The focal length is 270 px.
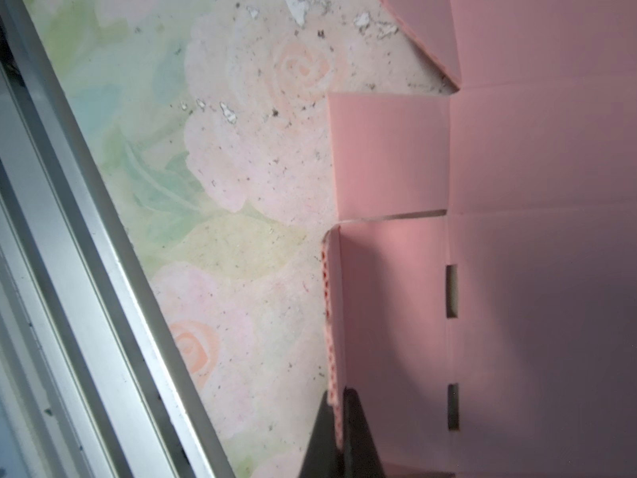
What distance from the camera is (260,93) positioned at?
0.132 metres

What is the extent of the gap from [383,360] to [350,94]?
11.1 cm

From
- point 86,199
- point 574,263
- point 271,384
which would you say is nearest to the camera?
point 574,263

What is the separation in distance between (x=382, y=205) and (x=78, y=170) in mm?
154

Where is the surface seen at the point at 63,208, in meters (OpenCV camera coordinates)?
(-0.130, -0.014, 0.149)

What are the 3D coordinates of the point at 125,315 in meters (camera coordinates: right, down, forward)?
(-0.095, 0.036, 0.140)

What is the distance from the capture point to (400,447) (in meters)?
0.110

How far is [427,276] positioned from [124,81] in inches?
6.74

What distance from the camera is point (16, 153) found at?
0.509 feet

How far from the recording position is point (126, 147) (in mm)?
144

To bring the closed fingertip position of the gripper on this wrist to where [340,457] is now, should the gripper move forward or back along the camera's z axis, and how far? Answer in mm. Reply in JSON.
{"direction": "back", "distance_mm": 23}

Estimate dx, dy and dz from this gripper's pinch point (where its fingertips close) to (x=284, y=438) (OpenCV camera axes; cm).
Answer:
(-2.1, 3.1, 2.9)

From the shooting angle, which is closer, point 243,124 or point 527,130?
point 527,130

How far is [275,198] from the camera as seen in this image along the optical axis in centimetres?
12.7

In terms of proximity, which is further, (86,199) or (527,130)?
(86,199)

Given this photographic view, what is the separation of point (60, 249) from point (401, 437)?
0.612 ft

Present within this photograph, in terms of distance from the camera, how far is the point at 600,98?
95mm

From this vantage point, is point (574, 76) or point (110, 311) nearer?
point (574, 76)

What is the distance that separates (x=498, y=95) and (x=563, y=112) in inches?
0.94

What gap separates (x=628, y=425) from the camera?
93 mm

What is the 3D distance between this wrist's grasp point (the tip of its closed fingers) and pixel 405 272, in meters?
0.055

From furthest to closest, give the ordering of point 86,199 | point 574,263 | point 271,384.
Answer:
point 86,199
point 271,384
point 574,263

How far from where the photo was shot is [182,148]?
13.8cm

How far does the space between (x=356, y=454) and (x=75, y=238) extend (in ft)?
0.538

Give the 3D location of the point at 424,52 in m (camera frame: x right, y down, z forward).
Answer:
(0.046, -0.074, 0.115)

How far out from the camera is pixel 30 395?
5.68 inches

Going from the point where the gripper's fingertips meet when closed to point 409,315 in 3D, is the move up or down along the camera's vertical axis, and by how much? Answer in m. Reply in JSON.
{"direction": "up", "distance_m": 0.024}
